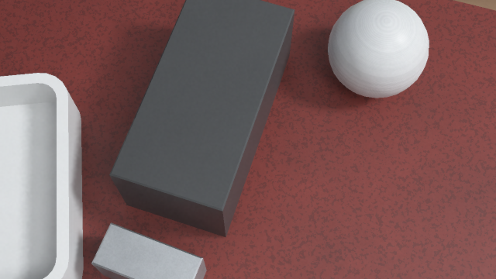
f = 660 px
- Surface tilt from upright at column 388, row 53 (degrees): 54°
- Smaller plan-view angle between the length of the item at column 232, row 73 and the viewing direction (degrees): 18°
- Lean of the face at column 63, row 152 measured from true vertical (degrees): 90°
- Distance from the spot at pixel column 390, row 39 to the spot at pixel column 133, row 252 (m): 0.17 m
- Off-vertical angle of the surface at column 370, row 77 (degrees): 24°
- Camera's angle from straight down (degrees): 22°
